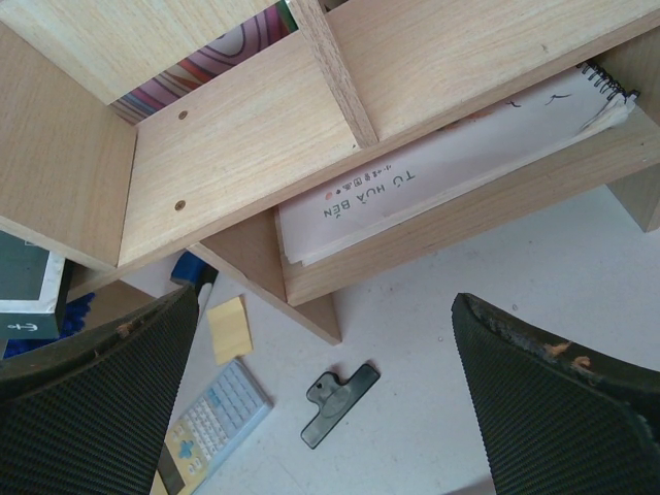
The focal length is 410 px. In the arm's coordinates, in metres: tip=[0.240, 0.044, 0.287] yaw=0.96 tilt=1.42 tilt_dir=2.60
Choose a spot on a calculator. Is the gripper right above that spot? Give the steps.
Calculator: pixel (200, 440)
Where the gripper would land: (456, 414)
Error right in the image ≈ -0.276 m
Error up in the image ≈ -0.016 m
Image right, in the arm's axes = (cos(yaw), sin(yaw)) = (cos(0.96), sin(0.96)) = (0.574, 0.819)
Image up, in the arm's axes = (-sin(yaw), cos(yaw)) = (-0.819, 0.574)
Move = error right × image right + error up × image up = -0.276 × (0.574, 0.819) + (-0.016) × (-0.819, 0.574) = (-0.145, -0.235) m
Target = tip + move = (0.240, 0.044) + (-0.145, -0.235) = (0.095, -0.191) m
Length of the move = √((-0.145)² + (-0.235)²) = 0.276 m
Lined up (within 0.02 m)? 0.276 ≥ 0.02, so no
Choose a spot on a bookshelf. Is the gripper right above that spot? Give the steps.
Bookshelf: pixel (372, 74)
Where the gripper would land: (456, 414)
Error right in the image ≈ 0.015 m, ignoring height (the point only appears left of the landing spot because of the viewpoint)
Error up in the image ≈ 0.158 m
Image right, in the arm's axes = (cos(yaw), sin(yaw)) = (cos(0.96), sin(0.96)) = (0.574, 0.819)
Image up, in the arm's axes = (-sin(yaw), cos(yaw)) = (-0.819, 0.574)
Move = error right × image right + error up × image up = 0.015 × (0.574, 0.819) + 0.158 × (-0.819, 0.574) = (-0.121, 0.103) m
Target = tip + move = (0.240, 0.044) + (-0.121, 0.103) = (0.119, 0.147) m
Length of the move = √((-0.121)² + 0.103²) = 0.159 m
Lined up (within 0.02 m)? 0.159 ≥ 0.02, so no
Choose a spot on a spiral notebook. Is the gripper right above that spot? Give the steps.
Spiral notebook: pixel (581, 102)
Where the gripper would land: (456, 414)
Error right in the image ≈ 0.143 m
Error up in the image ≈ 0.190 m
Image right, in the arm's axes = (cos(yaw), sin(yaw)) = (cos(0.96), sin(0.96)) = (0.574, 0.819)
Image up, in the arm's axes = (-sin(yaw), cos(yaw)) = (-0.819, 0.574)
Move = error right × image right + error up × image up = 0.143 × (0.574, 0.819) + 0.190 × (-0.819, 0.574) = (-0.074, 0.226) m
Target = tip + move = (0.240, 0.044) + (-0.074, 0.226) = (0.166, 0.270) m
Length of the move = √((-0.074)² + 0.226²) = 0.238 m
Lined up (within 0.02 m)? 0.238 ≥ 0.02, so no
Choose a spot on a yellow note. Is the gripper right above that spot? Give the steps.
Yellow note: pixel (228, 320)
Where the gripper would land: (456, 414)
Error right in the image ≈ -0.266 m
Error up in the image ≈ 0.126 m
Image right, in the arm's axes = (cos(yaw), sin(yaw)) = (cos(0.96), sin(0.96)) = (0.574, 0.819)
Image up, in the arm's axes = (-sin(yaw), cos(yaw)) = (-0.819, 0.574)
Move = error right × image right + error up × image up = -0.266 × (0.574, 0.819) + 0.126 × (-0.819, 0.574) = (-0.256, -0.146) m
Target = tip + move = (0.240, 0.044) + (-0.256, -0.146) = (-0.016, -0.102) m
Length of the move = √((-0.256)² + (-0.146)²) = 0.295 m
Lined up (within 0.02 m)? 0.295 ≥ 0.02, so no
